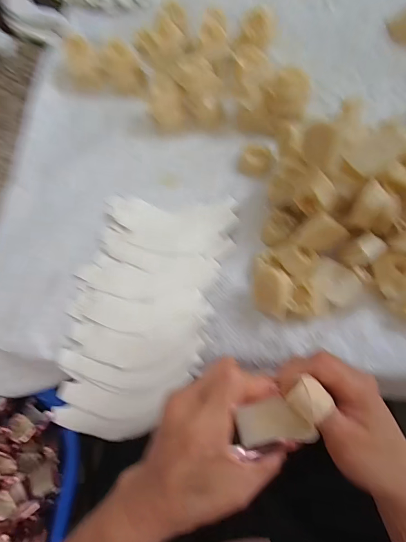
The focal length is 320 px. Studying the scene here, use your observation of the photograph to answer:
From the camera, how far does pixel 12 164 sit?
387 mm

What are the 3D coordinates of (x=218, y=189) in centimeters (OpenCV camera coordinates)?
(1.8, -9.3, 37.1)

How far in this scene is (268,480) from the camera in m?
0.21

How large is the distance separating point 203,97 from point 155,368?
30.8 cm

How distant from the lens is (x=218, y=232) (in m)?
0.34

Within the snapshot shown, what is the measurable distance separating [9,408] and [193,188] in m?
0.38

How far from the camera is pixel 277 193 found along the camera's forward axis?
340 millimetres

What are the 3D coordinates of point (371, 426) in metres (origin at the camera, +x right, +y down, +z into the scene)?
(0.106, 0.098, 0.202)

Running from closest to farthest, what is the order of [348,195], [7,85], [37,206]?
1. [348,195]
2. [37,206]
3. [7,85]

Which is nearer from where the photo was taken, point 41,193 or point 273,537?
point 273,537

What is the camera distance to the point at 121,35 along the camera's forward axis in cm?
48.8

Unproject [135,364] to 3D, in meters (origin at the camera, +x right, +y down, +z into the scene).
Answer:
(-0.063, 0.088, 0.301)

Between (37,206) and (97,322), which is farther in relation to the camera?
(37,206)

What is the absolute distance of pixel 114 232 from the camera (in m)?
0.35

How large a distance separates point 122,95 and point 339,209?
0.31 meters

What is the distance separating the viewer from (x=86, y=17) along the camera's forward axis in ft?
1.56

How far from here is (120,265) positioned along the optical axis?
1.112ft

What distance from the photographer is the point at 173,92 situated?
14.89 inches

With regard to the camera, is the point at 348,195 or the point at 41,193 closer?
the point at 348,195

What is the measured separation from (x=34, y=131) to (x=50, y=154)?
42 millimetres

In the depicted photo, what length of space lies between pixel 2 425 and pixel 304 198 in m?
0.47

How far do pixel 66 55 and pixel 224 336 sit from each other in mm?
406

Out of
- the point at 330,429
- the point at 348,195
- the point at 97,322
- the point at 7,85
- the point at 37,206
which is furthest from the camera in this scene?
the point at 7,85
